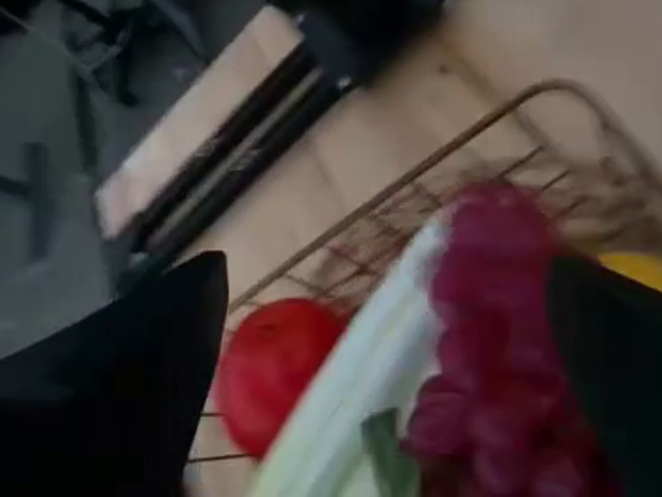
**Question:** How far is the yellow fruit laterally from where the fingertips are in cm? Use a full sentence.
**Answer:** In the left-right direction, the yellow fruit is displaced from the claw by 10.9 centimetres right.

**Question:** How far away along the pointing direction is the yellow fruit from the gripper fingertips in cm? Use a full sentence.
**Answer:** For the fingertips to be even with the yellow fruit, the arm must advance 10.5 centimetres.

